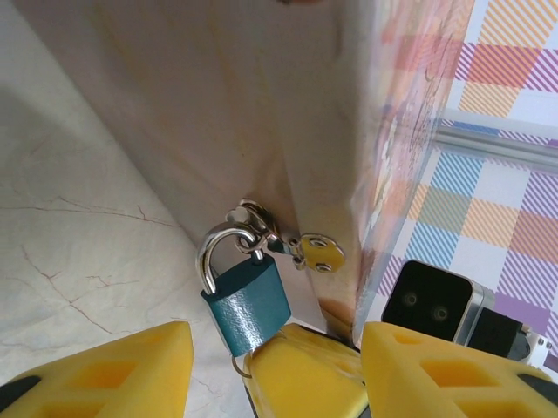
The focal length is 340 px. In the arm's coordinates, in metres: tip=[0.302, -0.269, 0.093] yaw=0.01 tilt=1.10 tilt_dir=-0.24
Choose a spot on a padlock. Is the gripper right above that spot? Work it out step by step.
Padlock: at (248, 303)
Going straight down, the gripper lands at: (220, 313)
Gap right in the picture ≈ 0.007 m
Gap up in the picture ≈ -0.001 m
Picture right, in the arm's axes = (cos(yaw), sin(yaw)) = (cos(0.01), sin(0.01)) = (1.000, 0.010)
Picture up, in the arm's axes = (-sin(yaw), cos(yaw)) = (-0.010, 1.000)
Move = gap right · picture right + gap up · picture up = 0.007 · (1.000, 0.010) + (-0.001) · (-0.010, 1.000) = (0.007, -0.001) m
Target = tip + move = (0.302, -0.269) + (0.007, -0.001) = (0.309, -0.270) m
Length of the move = √(0.007² + (-0.001)²) = 0.007 m
Lined up (within 0.02 m)? 0.007 < 0.02, so yes
